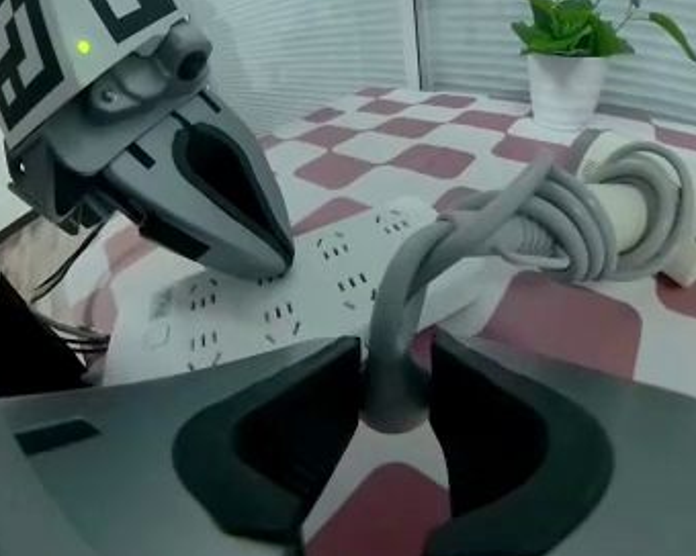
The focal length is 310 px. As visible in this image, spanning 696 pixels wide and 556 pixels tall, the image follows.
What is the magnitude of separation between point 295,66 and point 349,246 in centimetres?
81.0

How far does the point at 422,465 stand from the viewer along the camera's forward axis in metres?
0.136

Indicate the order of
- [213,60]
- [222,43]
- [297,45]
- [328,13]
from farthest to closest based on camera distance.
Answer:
[213,60] → [222,43] → [297,45] → [328,13]

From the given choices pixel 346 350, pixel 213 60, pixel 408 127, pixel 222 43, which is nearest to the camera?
pixel 346 350

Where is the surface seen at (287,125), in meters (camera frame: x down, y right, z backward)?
(-0.245, -0.108, -0.470)

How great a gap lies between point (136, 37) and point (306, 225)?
193mm

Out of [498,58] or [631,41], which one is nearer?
[631,41]

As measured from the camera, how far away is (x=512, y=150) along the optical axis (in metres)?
0.288

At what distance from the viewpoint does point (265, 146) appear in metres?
0.422

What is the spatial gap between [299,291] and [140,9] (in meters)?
0.159

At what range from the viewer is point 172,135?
13.7 centimetres

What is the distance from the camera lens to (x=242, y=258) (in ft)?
0.534

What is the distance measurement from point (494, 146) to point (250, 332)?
12.11 inches

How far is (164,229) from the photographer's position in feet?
0.460

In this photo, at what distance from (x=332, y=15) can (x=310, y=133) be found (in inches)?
16.04

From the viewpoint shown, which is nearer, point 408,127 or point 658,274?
point 658,274

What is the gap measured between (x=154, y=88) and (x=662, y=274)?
31.7 centimetres

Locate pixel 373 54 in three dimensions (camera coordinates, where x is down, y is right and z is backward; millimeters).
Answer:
(-491, 42, -564)

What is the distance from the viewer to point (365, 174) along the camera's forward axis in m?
0.311

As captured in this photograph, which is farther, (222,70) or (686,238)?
(222,70)

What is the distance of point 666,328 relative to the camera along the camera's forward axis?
13.1 centimetres

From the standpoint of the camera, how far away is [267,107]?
0.971m

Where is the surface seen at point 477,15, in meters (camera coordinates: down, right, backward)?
(-0.447, 0.217, -0.372)
